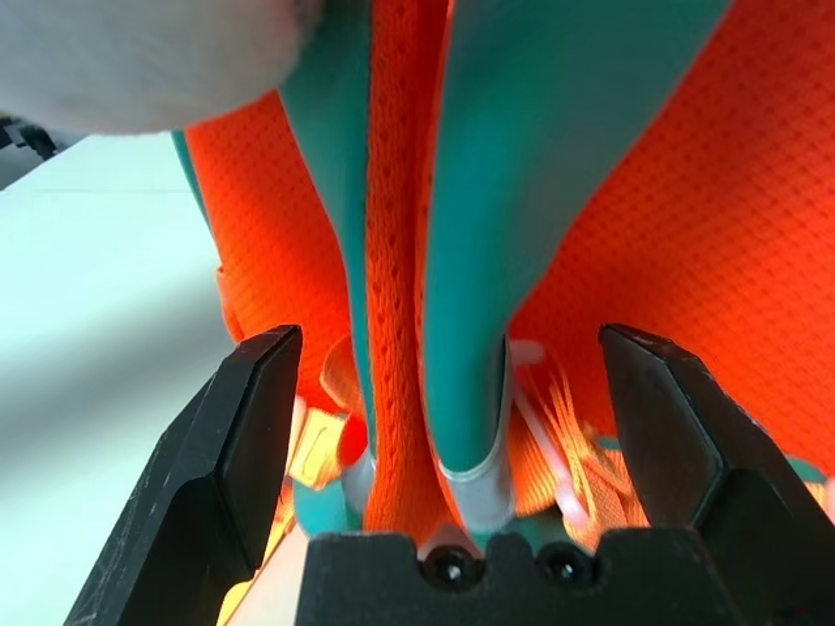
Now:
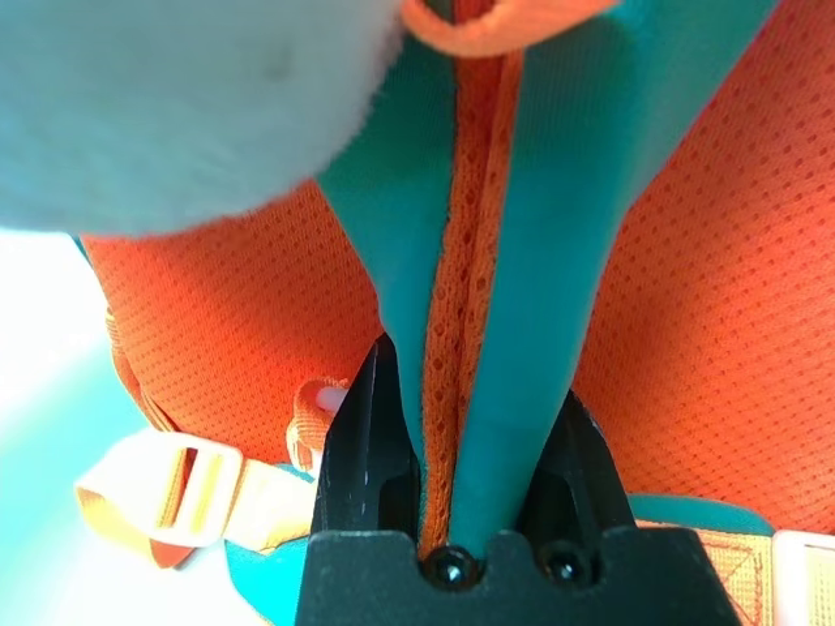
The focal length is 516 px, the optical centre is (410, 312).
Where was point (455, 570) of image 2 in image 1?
on the gripper
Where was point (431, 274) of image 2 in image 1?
moved
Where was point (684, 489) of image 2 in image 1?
out of view
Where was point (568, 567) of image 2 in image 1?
on the gripper
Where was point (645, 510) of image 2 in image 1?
out of view
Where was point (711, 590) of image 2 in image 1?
on the gripper
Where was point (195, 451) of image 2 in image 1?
out of view
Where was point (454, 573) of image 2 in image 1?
on the gripper
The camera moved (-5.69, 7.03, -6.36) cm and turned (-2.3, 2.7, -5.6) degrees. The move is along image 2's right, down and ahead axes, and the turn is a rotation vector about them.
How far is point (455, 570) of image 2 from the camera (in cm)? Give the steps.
Same point in image 1: it moves with the camera, so can't triangulate
Depth by eye ~ 6.4 cm
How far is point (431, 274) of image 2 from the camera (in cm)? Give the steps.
Same point in image 1: it moved, so can't triangulate
Depth by eye ~ 7.4 cm
